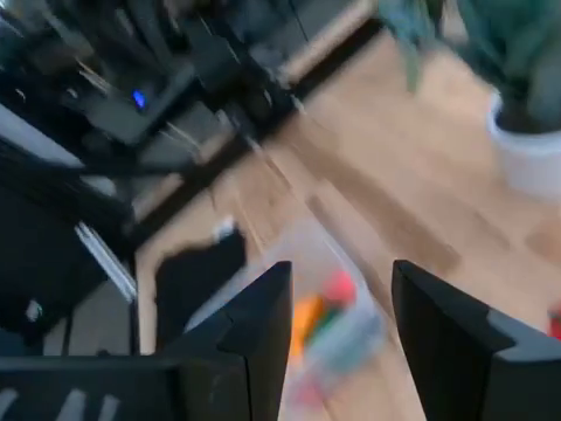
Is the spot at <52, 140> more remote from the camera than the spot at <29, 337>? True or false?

true

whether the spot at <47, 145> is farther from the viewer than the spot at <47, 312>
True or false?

true

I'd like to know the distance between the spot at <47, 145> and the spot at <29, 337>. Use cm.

approx 316.5 centimeters

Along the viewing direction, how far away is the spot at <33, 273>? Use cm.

Around 73.4 centimeters.

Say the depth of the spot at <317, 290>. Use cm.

Close to 39.4 centimeters.

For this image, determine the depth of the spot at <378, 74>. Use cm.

About 61.2 centimeters from the camera.

